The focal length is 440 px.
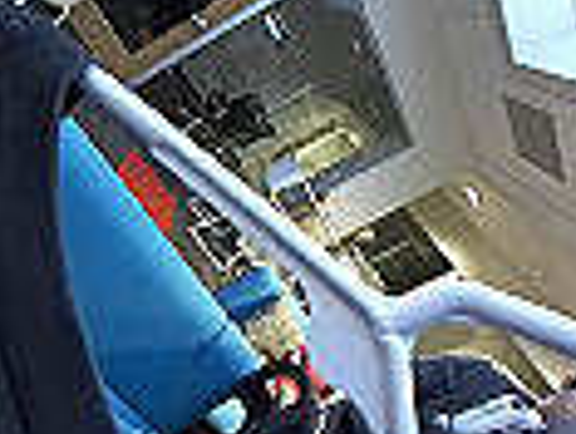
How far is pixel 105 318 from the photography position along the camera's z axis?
40.62 inches

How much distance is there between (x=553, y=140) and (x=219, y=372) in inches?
111.16

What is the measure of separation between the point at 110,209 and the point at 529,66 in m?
2.896

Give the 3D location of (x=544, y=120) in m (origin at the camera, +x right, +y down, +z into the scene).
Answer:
(1.714, -0.642, 2.983)

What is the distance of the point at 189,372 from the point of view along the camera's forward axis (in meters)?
1.119

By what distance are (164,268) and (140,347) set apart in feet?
0.695

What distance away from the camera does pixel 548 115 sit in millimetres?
2898

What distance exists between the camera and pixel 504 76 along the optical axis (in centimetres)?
318.7

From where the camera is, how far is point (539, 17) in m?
2.941

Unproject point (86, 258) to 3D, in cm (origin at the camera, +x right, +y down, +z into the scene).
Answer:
(-45.2, 9.4, 97.9)

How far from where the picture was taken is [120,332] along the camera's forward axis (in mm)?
1051

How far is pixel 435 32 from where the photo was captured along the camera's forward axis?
3739mm

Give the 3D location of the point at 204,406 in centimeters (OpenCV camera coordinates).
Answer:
(-22.5, 51.0, 116.3)

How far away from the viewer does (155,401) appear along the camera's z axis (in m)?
1.130

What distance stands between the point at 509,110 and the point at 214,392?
310.1 centimetres

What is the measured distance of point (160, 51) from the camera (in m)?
3.635

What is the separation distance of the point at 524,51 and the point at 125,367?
10.290 feet

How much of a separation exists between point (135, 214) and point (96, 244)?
107mm
